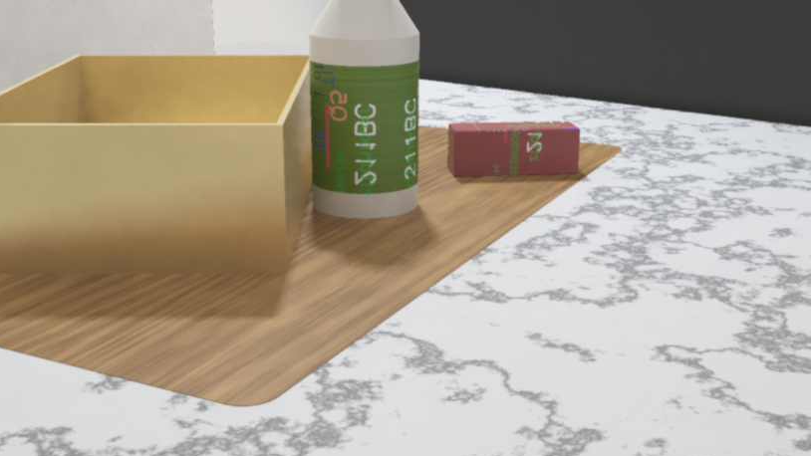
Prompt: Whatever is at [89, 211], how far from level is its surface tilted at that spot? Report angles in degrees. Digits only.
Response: 90

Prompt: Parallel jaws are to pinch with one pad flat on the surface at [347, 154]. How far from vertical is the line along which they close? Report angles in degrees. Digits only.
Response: 90

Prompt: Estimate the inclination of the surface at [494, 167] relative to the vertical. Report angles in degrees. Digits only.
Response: 0

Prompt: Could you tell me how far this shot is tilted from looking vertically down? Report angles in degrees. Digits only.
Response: 73

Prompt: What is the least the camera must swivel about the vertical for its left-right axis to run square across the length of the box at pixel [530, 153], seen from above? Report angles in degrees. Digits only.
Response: 83

